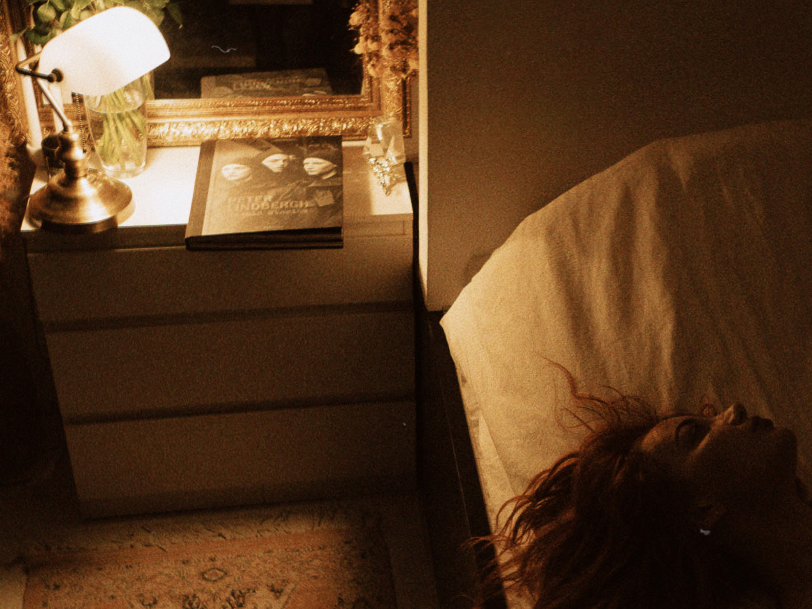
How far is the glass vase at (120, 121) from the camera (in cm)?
240.6
